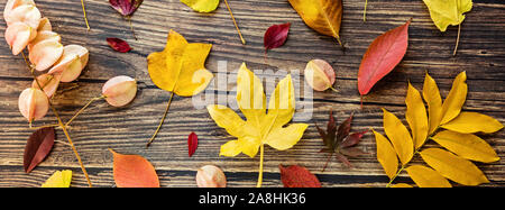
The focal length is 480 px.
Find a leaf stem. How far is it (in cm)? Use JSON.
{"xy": [60, 124], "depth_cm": 42.4}
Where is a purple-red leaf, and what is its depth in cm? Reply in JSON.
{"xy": [383, 57], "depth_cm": 41.4}
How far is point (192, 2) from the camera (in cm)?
42.5
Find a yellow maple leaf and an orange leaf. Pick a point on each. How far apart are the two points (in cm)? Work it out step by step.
Yellow maple leaf: at (258, 118), depth ≈ 41.6 cm
Orange leaf: at (134, 172), depth ≈ 41.9 cm
Gap across the image ≈ 11.8 cm
Depth gap = 41.9 − 41.6 = 0.3 cm
Straight-line distance = √(gap across the image² + depth gap²) = √(11.8² + 0.3²) = 11.8 cm
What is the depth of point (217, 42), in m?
0.43
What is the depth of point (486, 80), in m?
0.43
